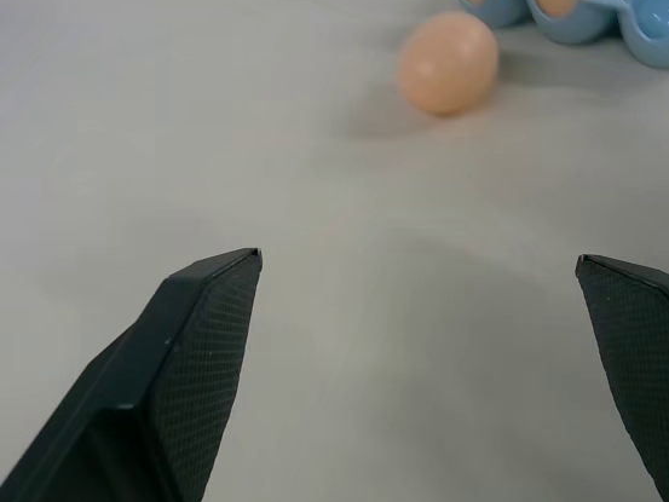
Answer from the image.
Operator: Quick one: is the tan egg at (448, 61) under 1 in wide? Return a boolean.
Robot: false
